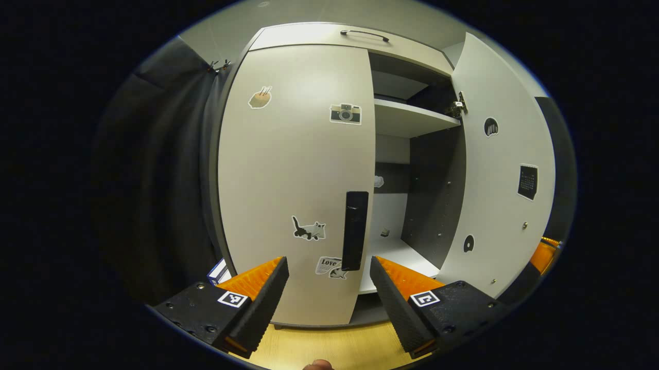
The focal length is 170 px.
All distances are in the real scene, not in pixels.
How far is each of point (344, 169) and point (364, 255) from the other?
156mm

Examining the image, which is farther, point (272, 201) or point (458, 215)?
point (458, 215)

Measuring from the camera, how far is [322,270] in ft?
0.87

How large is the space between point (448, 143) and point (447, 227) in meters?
0.26

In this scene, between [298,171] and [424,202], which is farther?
[424,202]

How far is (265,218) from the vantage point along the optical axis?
24.0 cm

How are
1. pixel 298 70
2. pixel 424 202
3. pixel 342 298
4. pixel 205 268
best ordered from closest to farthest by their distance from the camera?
1. pixel 298 70
2. pixel 342 298
3. pixel 424 202
4. pixel 205 268

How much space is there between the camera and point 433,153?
41.6cm

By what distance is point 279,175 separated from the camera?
0.23 m

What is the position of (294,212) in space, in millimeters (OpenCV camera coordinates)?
(-54, 43, 244)

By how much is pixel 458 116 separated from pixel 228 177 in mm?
523

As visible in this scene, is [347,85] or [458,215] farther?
[458,215]

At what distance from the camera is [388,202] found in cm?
57.6

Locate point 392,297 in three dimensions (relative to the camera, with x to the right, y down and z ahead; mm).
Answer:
(41, 81, 78)

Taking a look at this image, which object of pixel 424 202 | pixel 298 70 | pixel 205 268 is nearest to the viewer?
pixel 298 70

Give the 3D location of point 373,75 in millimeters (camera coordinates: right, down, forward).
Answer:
(128, -370, 358)

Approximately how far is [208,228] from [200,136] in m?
0.56

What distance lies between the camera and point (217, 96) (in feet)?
2.00

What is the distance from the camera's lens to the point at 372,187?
0.813 feet

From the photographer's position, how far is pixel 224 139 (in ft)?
0.70

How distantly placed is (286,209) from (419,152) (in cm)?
47.8

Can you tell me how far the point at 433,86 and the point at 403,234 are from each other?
0.61m

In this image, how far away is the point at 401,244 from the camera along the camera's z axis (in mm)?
538
